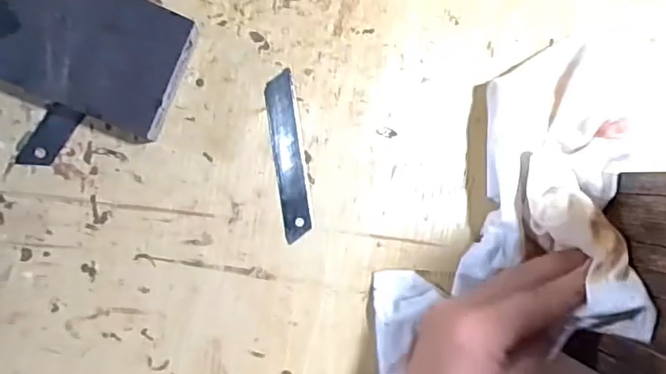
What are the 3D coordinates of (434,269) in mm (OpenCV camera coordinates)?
(63, 52, 336)

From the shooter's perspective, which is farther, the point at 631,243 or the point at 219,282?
the point at 219,282

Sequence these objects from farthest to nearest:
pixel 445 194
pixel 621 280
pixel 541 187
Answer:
pixel 445 194 > pixel 541 187 > pixel 621 280

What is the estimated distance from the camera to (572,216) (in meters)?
0.289

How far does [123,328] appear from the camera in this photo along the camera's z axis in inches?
12.39

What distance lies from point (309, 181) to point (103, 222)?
12.1 centimetres

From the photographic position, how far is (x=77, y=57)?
291 millimetres

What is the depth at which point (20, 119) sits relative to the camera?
0.311 meters

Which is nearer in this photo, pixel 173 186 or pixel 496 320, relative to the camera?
pixel 496 320

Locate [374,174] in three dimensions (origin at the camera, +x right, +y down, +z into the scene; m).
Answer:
(0.026, -0.008, 0.333)

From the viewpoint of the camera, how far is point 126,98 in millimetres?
292

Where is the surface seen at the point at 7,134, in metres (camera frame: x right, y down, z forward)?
(-0.186, -0.030, 0.313)

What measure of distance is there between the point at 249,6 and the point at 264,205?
120 mm

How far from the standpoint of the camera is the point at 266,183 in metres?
0.325

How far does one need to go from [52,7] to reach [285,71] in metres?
0.127

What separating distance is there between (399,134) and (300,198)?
7.4 cm

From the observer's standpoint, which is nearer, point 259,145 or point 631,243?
point 631,243

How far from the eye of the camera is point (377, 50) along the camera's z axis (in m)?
0.331

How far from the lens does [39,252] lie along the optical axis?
1.012 feet

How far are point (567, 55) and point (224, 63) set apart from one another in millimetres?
213

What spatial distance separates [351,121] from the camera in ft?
1.084

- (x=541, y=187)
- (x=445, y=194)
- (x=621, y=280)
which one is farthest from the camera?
(x=445, y=194)

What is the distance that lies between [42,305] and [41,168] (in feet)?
0.253
